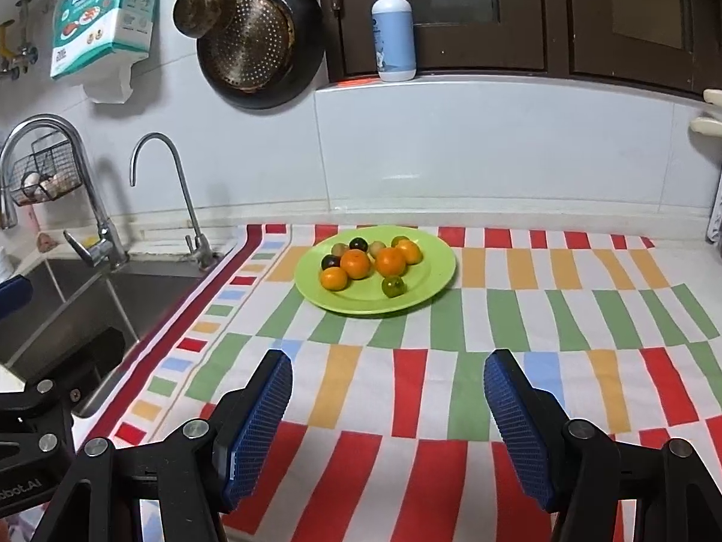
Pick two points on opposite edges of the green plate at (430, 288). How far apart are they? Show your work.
Real size ≈ 22.0 cm
Edge pixels: (294, 275), (457, 267)
Apparent size = √((457 − 294)² + (275 − 267)²) = 163 px
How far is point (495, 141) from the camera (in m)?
0.526
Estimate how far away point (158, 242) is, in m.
0.690
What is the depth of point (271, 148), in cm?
58.3
